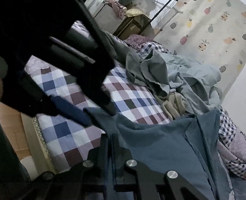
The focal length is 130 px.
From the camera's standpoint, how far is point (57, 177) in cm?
6.0

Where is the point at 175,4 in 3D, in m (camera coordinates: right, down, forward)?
(0.762, -1.297, 1.362)

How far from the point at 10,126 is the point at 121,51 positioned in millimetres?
643

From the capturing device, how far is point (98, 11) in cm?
105.8

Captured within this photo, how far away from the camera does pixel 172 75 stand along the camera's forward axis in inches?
20.70

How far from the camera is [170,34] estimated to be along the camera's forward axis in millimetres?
1455

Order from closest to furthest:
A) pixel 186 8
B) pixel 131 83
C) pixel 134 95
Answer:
pixel 134 95, pixel 131 83, pixel 186 8

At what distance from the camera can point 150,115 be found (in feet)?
0.958

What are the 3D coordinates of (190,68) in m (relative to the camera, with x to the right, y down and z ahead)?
(0.456, -0.208, 0.784)

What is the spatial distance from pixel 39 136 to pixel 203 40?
5.602ft

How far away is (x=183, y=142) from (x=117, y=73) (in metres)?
0.252

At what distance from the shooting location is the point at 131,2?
138.3cm

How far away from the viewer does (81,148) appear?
18.2 centimetres

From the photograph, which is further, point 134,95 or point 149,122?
point 134,95

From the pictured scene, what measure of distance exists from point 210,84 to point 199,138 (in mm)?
446

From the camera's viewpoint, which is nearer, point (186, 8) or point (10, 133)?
point (10, 133)

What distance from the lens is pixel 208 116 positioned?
1.416ft

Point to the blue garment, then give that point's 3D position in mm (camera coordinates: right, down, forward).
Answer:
(158, 143), at (69, 81, 236)
